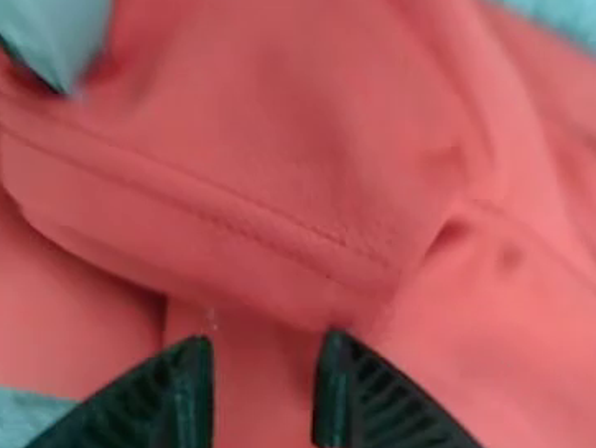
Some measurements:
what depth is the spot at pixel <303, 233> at 14.8cm
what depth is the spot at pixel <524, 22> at 16.9cm
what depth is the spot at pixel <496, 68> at 16.0cm
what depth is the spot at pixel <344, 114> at 14.9cm
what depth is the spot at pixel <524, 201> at 15.6cm
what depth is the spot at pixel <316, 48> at 15.1cm
